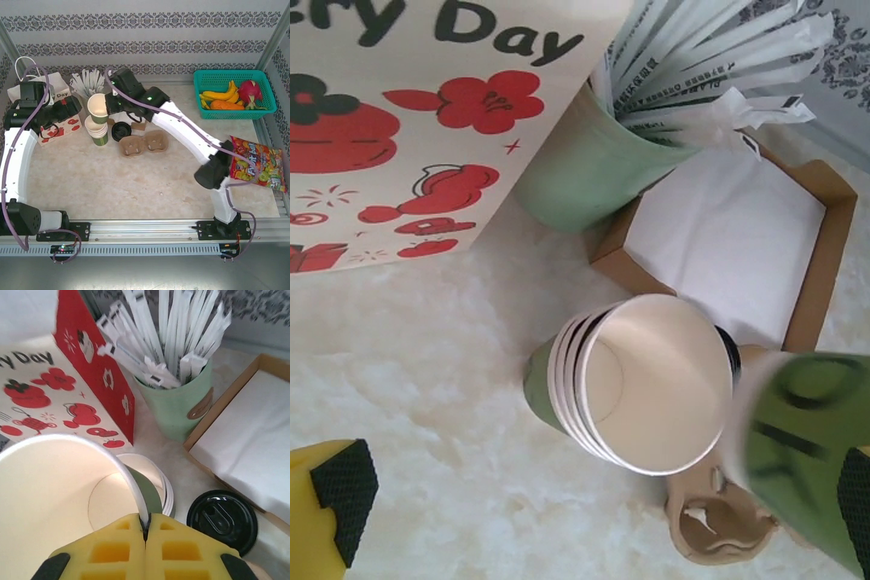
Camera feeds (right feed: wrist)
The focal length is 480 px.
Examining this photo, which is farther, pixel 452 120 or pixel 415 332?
pixel 415 332

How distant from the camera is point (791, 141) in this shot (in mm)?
530

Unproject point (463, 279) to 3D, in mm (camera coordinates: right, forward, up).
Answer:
(-88, 365, 8)

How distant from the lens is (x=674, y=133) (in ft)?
0.87

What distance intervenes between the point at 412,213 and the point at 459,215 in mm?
31

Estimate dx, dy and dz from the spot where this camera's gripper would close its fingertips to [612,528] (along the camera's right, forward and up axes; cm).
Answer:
(2.1, 27.8, -15.3)

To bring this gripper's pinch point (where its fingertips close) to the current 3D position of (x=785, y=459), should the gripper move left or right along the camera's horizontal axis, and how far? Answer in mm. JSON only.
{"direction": "right", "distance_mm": 62}

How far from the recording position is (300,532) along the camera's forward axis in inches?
2.99

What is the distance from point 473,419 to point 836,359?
0.26 meters

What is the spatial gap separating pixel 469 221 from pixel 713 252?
233mm

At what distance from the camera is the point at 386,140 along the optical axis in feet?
0.59

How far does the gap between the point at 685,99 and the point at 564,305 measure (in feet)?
0.59

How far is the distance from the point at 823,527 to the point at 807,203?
42.5 centimetres

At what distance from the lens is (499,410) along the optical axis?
35.7 cm

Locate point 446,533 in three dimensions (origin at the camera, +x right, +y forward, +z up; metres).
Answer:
(-0.091, 0.327, -0.167)

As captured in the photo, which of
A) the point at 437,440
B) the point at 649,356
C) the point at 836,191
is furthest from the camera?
the point at 836,191

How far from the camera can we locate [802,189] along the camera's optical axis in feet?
1.62

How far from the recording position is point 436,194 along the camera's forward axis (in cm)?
23.8

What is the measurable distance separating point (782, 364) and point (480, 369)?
23.7 centimetres

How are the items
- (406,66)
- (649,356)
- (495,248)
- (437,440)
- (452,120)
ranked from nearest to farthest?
1. (406,66)
2. (452,120)
3. (649,356)
4. (437,440)
5. (495,248)

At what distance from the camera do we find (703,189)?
44.4 centimetres

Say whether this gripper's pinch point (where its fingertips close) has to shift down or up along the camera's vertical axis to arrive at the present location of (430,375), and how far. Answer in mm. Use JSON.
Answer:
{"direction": "down", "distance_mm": 26}

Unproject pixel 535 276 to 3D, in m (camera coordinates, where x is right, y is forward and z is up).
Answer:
(-0.035, 0.387, 0.011)

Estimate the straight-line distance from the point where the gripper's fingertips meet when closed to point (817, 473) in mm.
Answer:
85

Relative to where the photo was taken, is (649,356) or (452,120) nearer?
(452,120)

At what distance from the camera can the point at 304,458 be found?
0.09 metres

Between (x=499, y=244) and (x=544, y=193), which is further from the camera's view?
(x=499, y=244)
